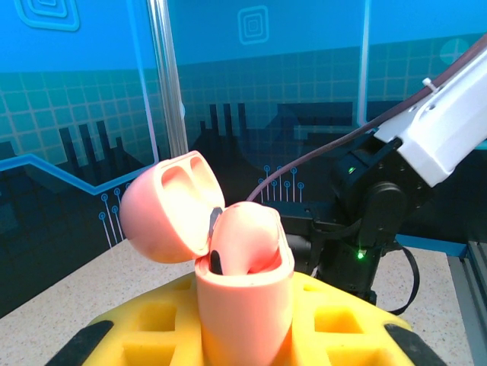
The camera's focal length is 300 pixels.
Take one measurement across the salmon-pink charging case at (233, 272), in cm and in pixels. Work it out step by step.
Actual size ≈ 4.5 cm
Edges: (161, 162), (282, 346)
Size in pixels = √((282 - 161)² + (346 - 162)²) = 220 px
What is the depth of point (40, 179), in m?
0.558
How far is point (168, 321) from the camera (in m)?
0.068
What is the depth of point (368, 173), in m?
0.241
